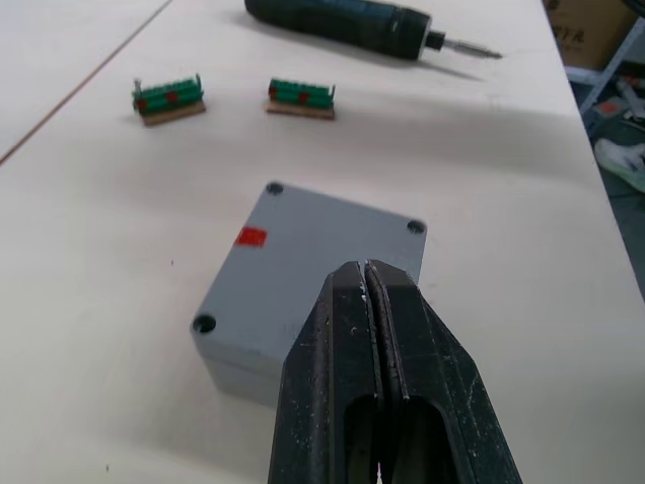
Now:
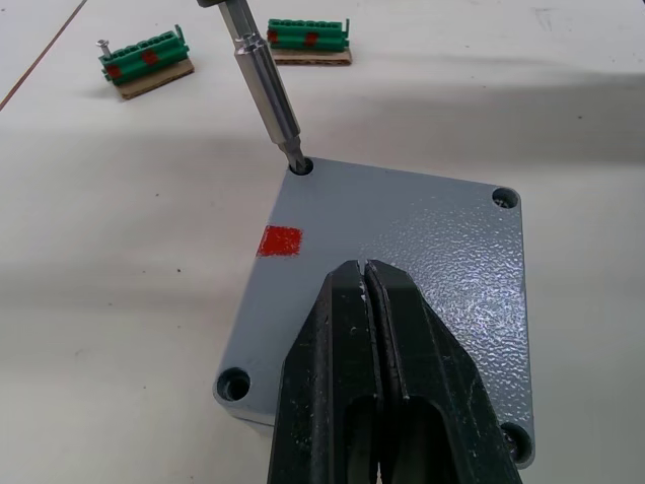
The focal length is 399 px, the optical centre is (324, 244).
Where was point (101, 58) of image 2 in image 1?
[133, 93]
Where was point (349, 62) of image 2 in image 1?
[332, 118]
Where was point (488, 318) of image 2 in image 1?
hidden
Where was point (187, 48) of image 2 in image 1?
[202, 92]
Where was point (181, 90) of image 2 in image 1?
[193, 125]
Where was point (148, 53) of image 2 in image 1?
[171, 93]
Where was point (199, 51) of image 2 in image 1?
[211, 96]
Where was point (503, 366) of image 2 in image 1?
hidden
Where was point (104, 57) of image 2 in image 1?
[136, 93]
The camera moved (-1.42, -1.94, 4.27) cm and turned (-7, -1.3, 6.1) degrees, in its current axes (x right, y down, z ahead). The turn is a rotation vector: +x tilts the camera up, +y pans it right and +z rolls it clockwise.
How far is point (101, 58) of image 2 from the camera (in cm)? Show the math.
In image 1: (133, 93)
Lens distortion: small
Without the rotation = (133, 93) rotated by (7, 1.3, -6.1) degrees = (116, 59)
Disparity in x = 116 - 101 = 15 px
Pixels from centre = 116 - 324 = -208 px
Depth = (focal length * move right - pixels from centre * move ahead) / disparity = (399 * (-1.42) - (-208) * 4.27) / 15 = (-566.58 - (-888.16)) / 15 = 321.58 / 15 = 21.4 cm
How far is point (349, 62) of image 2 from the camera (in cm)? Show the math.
In image 1: (332, 118)
Lens distortion: small
Without the rotation = (332, 118) rotated by (7, 1.3, -6.1) degrees = (325, 61)
Disparity in x = 325 - 349 = -24 px
Pixels from centre = 325 - 324 = 1 px
Depth = (focal length * move right - pixels from centre * move ahead) / disparity = (399 * (-1.42) - 1 * 4.27) / (-24) = (-566.58 - 4.27) / (-24) = -570.85 / (-24) = 23.8 cm
